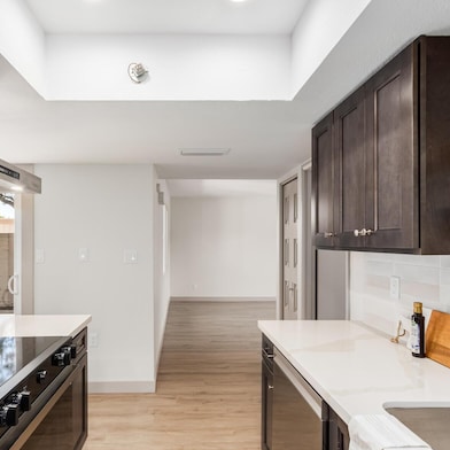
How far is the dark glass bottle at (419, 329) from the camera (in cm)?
160.5
